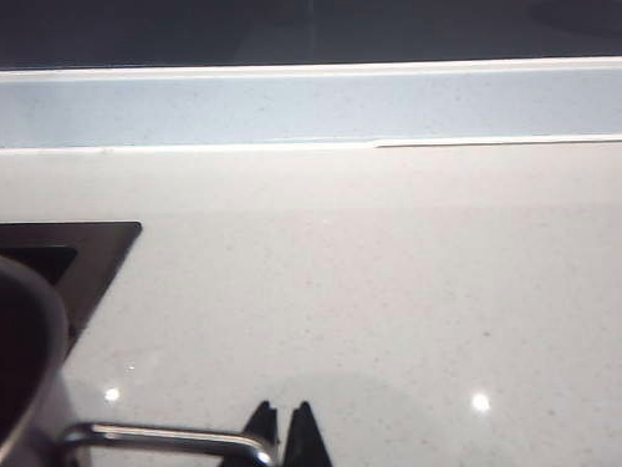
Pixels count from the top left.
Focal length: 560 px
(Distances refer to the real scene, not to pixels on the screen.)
The vector from point (319, 243) to point (208, 371) has a length of 9.8 cm.
Of point (183, 72) and point (325, 247), the camera is farther from point (183, 72).
Point (444, 387) lies at roughly 21.2 cm from the camera.
Behind point (504, 323), at a greater camera distance, sits point (319, 243), by 5.9 cm.
Point (122, 404) has a depth from the camera of 21.5 cm.
The distance from the camera to point (208, 371) is 22.6 cm.
Between point (444, 387) and point (122, 404), the distance is 11.9 cm.
